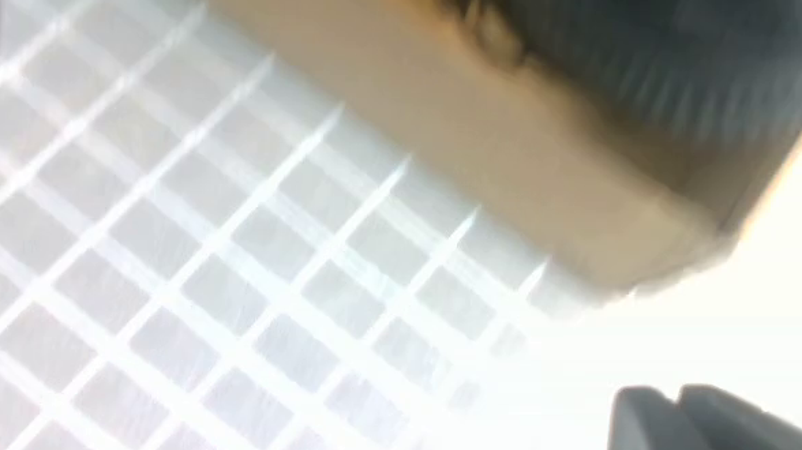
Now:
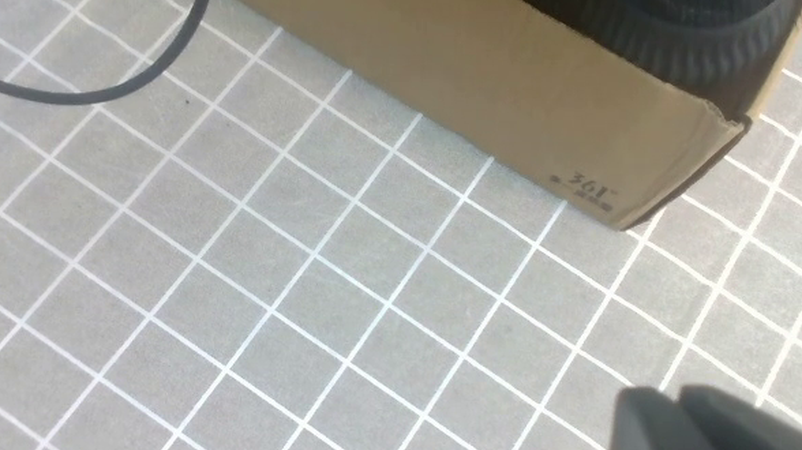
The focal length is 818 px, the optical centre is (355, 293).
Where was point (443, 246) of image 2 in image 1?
[422, 292]
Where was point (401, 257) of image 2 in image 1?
[378, 301]
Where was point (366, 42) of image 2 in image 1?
[360, 81]
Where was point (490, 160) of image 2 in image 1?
[477, 205]
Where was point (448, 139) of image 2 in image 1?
[436, 181]
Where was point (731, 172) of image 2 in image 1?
hidden
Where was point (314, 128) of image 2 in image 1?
[301, 161]
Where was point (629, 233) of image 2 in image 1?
[609, 292]
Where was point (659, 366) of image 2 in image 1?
hidden
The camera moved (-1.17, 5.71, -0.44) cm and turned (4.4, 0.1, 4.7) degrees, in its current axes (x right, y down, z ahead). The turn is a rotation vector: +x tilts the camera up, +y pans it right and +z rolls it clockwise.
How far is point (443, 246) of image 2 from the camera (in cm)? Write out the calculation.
In image 1: (422, 292)
Lens distortion: small
Corrected for the turn = (422, 292) rotated by (-4.4, -0.1, -4.7) degrees = (423, 349)
Disparity in y = 349 - 246 = 103 px
Pixels from centre = 349 - 293 = 56 px
Depth = (focal length * move down - pixels from centre * move ahead) / disparity = (818 * 5.71 - 56 * (-0.44)) / 103 = (4670.78 - (-24.64)) / 103 = 4695.42 / 103 = 45.6 cm
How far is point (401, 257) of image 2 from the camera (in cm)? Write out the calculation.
In image 1: (378, 301)
Lens distortion: small
Corrected for the turn = (378, 301) rotated by (-4.4, -0.1, -4.7) degrees = (380, 362)
Disparity in y = 362 - 257 = 105 px
Pixels from centre = 362 - 293 = 69 px
Depth = (focal length * move down - pixels from centre * move ahead) / disparity = (818 * 5.71 - 69 * (-0.44)) / 105 = (4670.78 - (-30.36)) / 105 = 4701.14 / 105 = 44.8 cm
